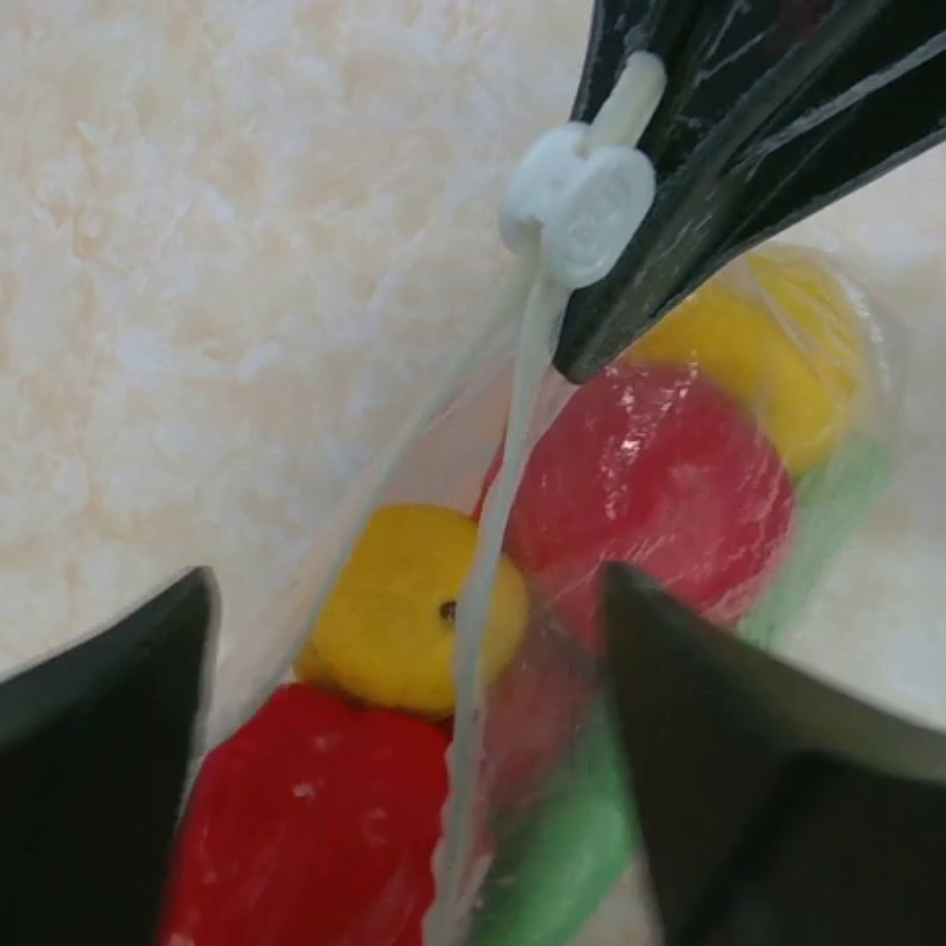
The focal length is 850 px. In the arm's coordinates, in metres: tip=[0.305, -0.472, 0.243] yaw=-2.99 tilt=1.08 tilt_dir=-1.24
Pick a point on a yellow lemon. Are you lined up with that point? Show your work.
Yellow lemon: at (383, 635)
Going straight down, the gripper lands at: (579, 610)
Error right in the picture ~ -0.025 m
Error up in the picture ~ -0.009 m
Picture right, in the arm's axes = (cos(yaw), sin(yaw)) = (cos(-2.99), sin(-2.99)) = (-0.989, -0.151)
Picture up, in the arm's axes = (-sin(yaw), cos(yaw)) = (0.151, -0.989)
Move = error right * picture right + error up * picture up = -0.025 * (-0.989, -0.151) + (-0.009) * (0.151, -0.989) = (0.023, 0.013) m
Target = tip + move = (0.305, -0.472) + (0.023, 0.013) = (0.328, -0.459) m
Distance to move = sqrt(0.023**2 + 0.013**2) = 0.026 m
Lined up (within 0.02 m)? 0.026 >= 0.02, so no
